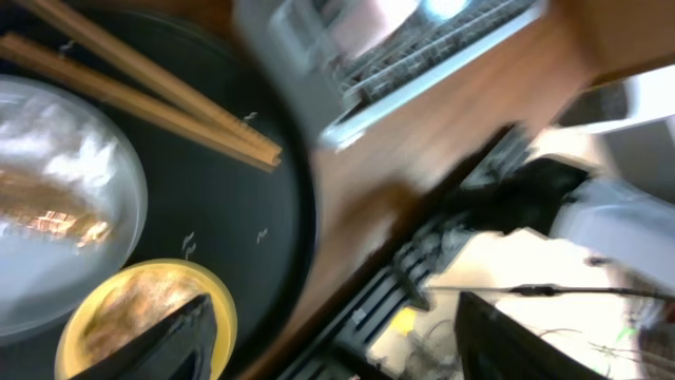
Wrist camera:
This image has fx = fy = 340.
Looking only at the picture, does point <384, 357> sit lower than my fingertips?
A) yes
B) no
A

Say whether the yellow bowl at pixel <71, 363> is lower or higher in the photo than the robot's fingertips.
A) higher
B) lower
B

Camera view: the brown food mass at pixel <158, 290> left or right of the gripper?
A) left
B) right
A

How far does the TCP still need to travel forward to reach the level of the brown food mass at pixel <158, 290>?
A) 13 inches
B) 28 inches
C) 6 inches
C

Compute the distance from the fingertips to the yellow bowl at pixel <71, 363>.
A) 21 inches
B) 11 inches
B

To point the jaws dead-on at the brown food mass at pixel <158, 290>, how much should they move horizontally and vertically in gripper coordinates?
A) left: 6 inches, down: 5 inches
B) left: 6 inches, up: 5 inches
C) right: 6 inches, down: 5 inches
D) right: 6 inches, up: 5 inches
A

